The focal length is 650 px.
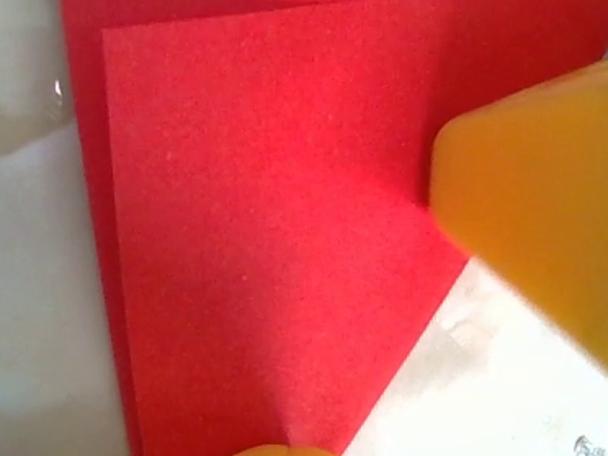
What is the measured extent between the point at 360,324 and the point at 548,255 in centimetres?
3.2

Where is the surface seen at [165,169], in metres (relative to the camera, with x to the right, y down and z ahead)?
(-0.016, -0.007, 0.073)

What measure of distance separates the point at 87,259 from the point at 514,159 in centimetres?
5.0

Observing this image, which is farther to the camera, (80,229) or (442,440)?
(442,440)

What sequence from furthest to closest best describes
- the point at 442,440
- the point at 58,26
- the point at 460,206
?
the point at 442,440, the point at 460,206, the point at 58,26

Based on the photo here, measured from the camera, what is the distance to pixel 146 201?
0.073 meters

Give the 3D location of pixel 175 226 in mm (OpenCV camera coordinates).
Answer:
(-15, 0, 75)

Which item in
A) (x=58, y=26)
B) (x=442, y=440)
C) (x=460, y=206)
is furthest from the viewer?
(x=442, y=440)

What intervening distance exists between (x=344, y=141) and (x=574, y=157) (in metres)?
0.030

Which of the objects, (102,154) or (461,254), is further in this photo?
(461,254)

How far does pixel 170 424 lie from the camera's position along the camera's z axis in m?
0.081

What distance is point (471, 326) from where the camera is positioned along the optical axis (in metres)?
0.108

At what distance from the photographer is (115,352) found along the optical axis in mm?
76

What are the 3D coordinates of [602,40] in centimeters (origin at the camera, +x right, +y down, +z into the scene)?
(4.9, -3.1, 10.7)

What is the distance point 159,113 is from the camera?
2.83 inches

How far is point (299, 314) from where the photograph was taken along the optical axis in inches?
3.44

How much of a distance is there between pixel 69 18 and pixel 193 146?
0.019 meters

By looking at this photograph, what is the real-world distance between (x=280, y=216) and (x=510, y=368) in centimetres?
5.8

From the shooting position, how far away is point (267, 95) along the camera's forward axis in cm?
7.8

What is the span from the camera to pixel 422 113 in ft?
0.299

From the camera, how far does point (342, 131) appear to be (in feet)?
0.278

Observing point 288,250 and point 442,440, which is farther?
point 442,440

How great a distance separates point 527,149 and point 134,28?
45 mm
